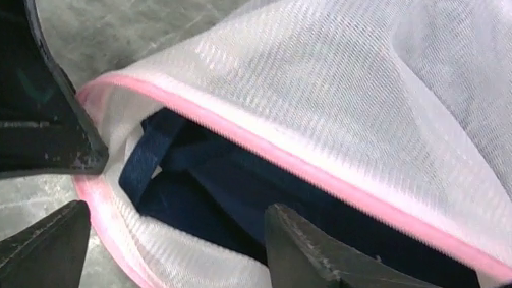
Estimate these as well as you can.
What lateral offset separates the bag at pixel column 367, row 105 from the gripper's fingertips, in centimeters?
right 6.6 cm
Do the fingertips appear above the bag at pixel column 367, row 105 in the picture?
no
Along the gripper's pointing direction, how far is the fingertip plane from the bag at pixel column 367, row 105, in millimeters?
32 mm
